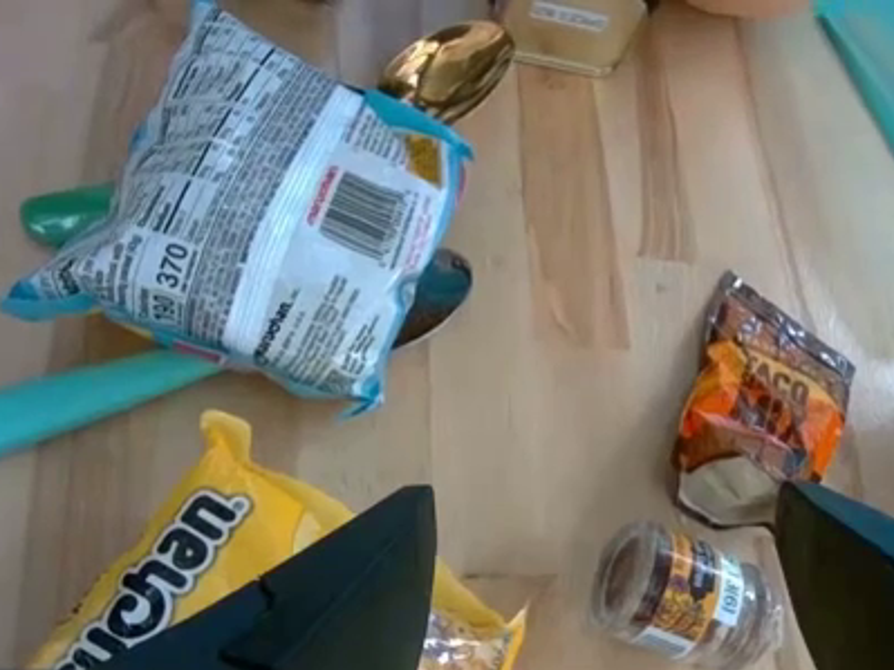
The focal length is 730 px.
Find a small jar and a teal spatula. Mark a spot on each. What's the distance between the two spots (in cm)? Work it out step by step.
Small jar: at (688, 594), depth ≈ 23.5 cm
Teal spatula: at (43, 415), depth ≈ 21.6 cm
Gap in the image plane ≈ 20.4 cm
Depth gap = 23.5 - 21.6 = 1.9 cm
Total distance = √(gap in the image plane² + depth gap²) = √(20.4² + 1.9²) = 20.5 cm
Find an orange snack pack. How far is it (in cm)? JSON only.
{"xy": [760, 393], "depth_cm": 30.4}
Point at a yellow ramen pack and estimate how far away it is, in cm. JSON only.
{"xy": [178, 559], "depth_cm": 18.4}
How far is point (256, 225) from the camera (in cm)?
21.2
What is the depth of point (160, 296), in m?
0.21
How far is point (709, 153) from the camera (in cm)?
37.7
